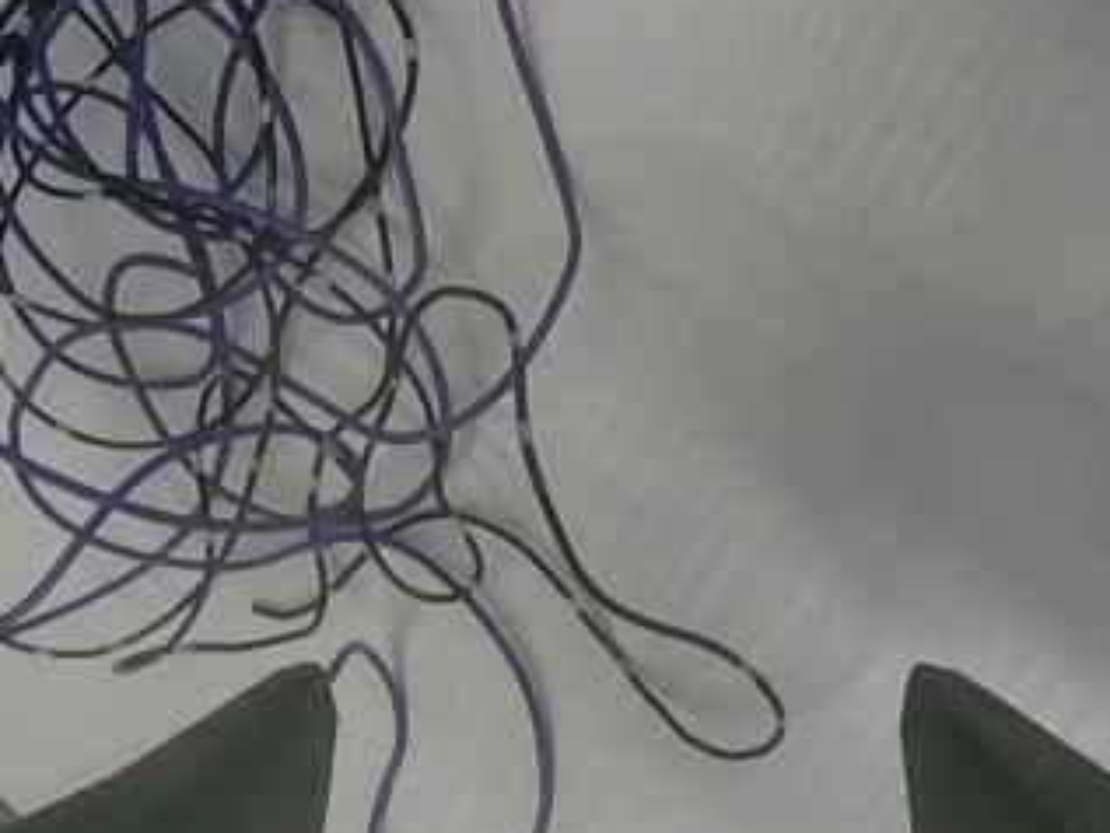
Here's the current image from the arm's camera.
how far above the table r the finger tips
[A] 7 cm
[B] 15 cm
A
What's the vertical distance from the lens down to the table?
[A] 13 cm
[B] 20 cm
B
